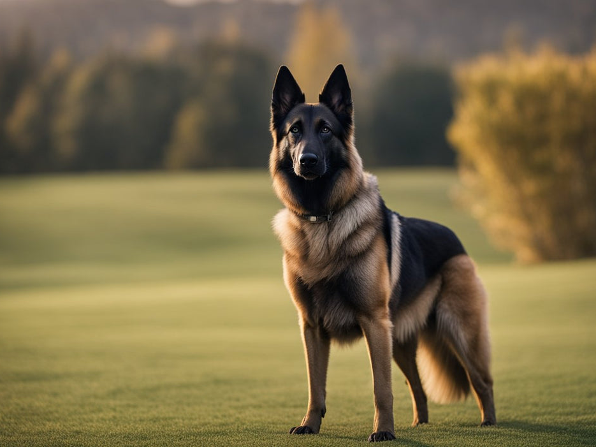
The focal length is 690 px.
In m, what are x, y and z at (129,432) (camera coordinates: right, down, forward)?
(-1.06, 1.31, 4.32)

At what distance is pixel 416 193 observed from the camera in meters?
32.0

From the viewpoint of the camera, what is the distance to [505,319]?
10.3 metres

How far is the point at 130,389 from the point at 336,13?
40.1 meters

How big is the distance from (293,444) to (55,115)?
4666 cm

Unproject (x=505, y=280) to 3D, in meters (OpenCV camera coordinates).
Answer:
(4.34, 1.20, 14.50)

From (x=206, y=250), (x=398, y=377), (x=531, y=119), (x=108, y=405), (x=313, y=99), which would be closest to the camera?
(x=108, y=405)

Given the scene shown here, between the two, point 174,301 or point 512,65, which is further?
point 512,65

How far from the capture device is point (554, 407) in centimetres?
503

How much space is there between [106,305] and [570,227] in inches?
518

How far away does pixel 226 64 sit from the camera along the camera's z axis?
157 ft

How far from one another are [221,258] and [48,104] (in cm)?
2938

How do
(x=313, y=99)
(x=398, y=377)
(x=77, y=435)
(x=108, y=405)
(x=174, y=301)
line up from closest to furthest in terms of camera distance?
1. (x=77, y=435)
2. (x=108, y=405)
3. (x=398, y=377)
4. (x=174, y=301)
5. (x=313, y=99)

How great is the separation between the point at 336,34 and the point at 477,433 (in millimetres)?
39950

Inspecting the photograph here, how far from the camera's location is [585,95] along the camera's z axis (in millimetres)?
19173

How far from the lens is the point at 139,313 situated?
11609 millimetres

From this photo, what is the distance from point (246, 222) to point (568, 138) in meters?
12.9

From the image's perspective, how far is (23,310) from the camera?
12.0 metres

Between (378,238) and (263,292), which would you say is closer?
(378,238)

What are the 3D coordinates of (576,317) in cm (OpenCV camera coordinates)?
(402, 135, 999)

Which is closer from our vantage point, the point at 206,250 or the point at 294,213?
the point at 294,213

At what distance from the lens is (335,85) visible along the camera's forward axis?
4482 mm

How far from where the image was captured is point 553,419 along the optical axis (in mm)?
4643
